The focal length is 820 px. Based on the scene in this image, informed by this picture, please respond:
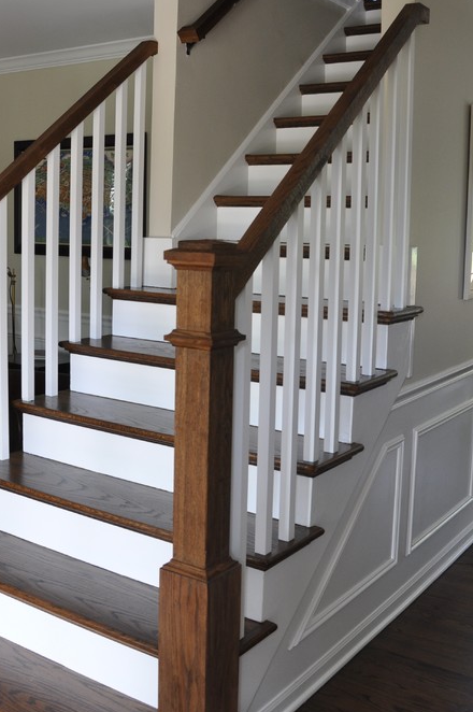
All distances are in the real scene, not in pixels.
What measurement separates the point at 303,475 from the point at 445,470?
1.42 meters

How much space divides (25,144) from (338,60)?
2.05 m

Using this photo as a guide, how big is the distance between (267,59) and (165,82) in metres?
0.77

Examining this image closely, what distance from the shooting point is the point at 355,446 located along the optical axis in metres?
2.67

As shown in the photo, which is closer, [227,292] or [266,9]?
[227,292]

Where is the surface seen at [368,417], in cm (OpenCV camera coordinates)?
(44, 21, 280)

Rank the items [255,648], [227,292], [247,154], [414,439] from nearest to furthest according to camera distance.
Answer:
[227,292] → [255,648] → [414,439] → [247,154]

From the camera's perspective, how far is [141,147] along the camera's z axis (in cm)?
332

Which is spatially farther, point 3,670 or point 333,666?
point 333,666

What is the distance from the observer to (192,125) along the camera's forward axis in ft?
11.6

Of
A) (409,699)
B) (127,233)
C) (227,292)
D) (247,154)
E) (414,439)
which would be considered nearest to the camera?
(227,292)

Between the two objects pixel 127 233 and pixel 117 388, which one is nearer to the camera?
pixel 117 388

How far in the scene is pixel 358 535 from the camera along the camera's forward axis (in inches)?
114

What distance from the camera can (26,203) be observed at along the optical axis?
2839 millimetres

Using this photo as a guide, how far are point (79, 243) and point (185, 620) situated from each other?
5.19 feet

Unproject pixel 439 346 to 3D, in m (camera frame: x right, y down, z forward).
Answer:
(0.85, -0.04, 3.46)

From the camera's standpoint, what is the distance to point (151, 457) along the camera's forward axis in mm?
2682

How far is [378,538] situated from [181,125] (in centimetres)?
187

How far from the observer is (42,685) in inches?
86.1

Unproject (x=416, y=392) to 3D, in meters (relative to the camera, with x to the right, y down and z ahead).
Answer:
(0.70, 0.14, 3.23)

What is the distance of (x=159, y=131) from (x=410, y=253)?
121 centimetres

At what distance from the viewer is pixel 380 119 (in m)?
2.71

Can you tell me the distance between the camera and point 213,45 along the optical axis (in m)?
3.59
